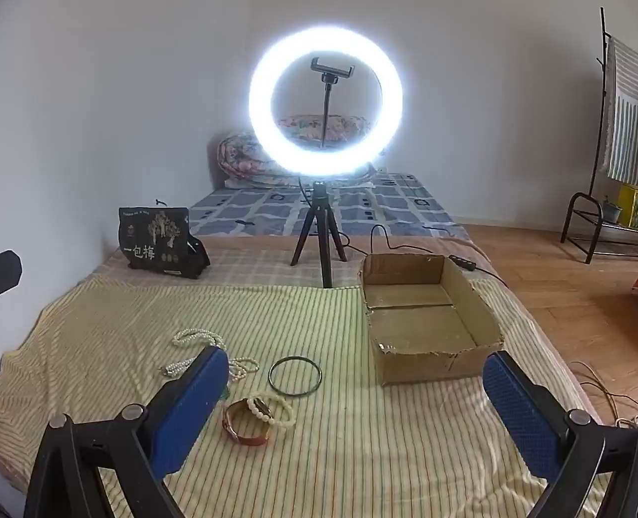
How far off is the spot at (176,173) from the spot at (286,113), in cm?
Approximately 86.4 centimeters.
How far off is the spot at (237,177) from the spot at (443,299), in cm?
Approximately 110.9 centimeters.
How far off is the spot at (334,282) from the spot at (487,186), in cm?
Approximately 163.0 centimeters.
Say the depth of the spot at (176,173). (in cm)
Close to 103.5 centimeters.
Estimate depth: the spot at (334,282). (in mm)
It's about 600 millimeters away.
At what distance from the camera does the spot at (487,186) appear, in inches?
Somewhere near 68.1 inches.
